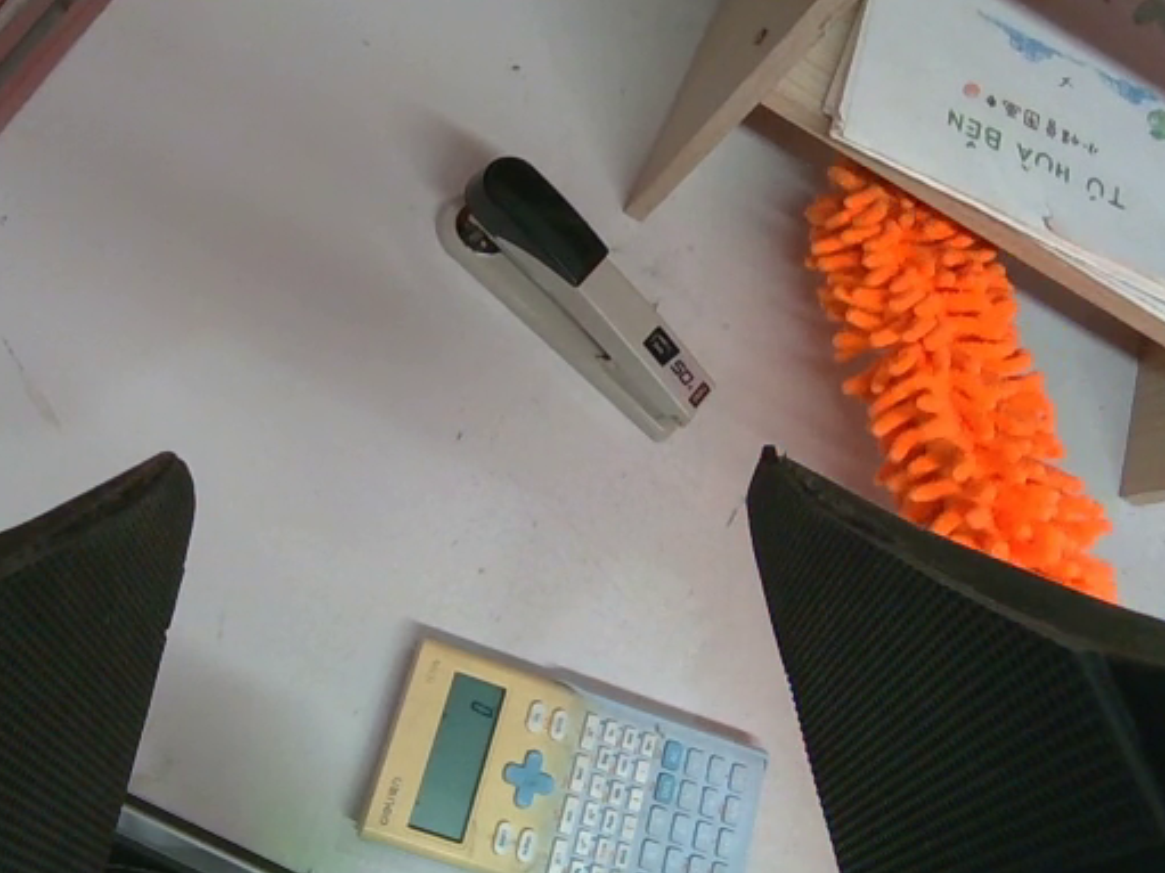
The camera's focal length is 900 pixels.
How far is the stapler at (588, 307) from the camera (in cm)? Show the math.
Actual size ≈ 14.3 cm
Opposite edges: (467, 187), (695, 414)
Apparent size = √((695 − 467)² + (414 − 187)²) = 322 px
Depth = focal length × actual size / apparent size = 900 × 14.3 / 322 = 40.0 cm
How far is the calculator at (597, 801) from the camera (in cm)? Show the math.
Actual size ≈ 15.7 cm
Opposite edges: (391, 738), (746, 847)
Apparent size = √((746 − 391)² + (847 − 738)²) = 371 px
Depth = focal length × actual size / apparent size = 900 × 15.7 / 371 = 38.1 cm
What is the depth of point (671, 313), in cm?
45.2
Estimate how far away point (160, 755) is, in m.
0.337
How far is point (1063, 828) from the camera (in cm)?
7.0
